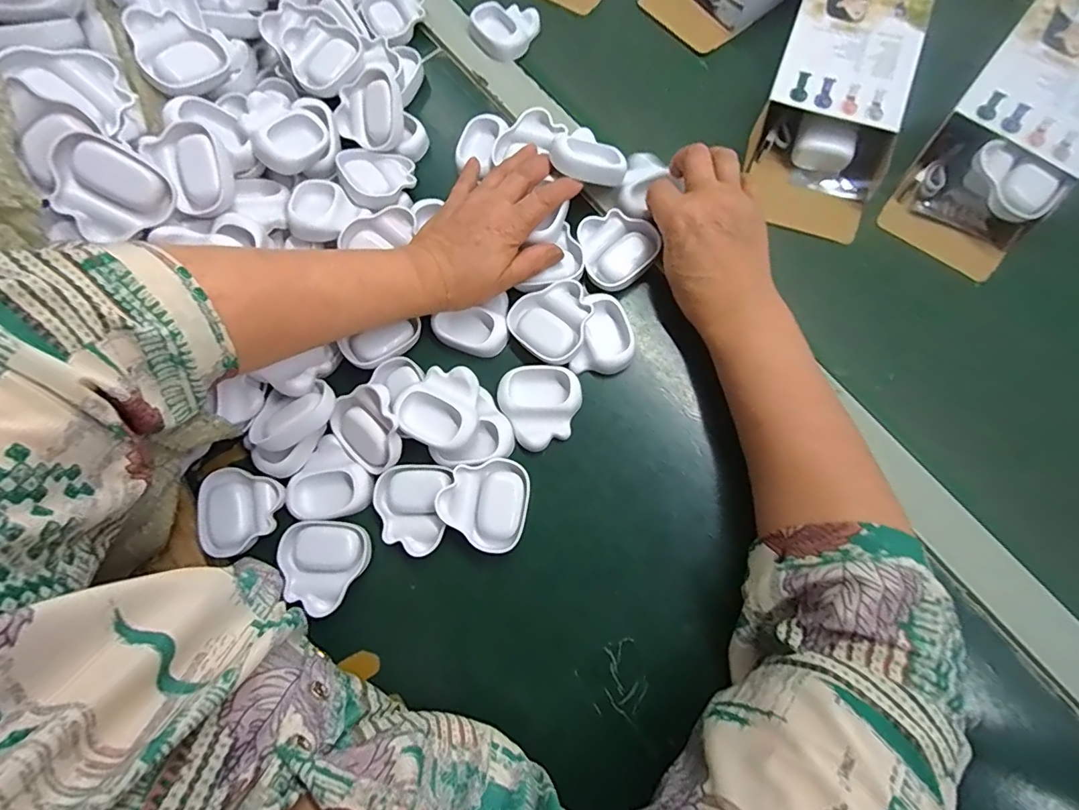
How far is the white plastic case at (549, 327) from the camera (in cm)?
38.6
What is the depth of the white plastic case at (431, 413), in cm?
36.7
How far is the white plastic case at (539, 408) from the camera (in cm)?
37.5
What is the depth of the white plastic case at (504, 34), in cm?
47.8
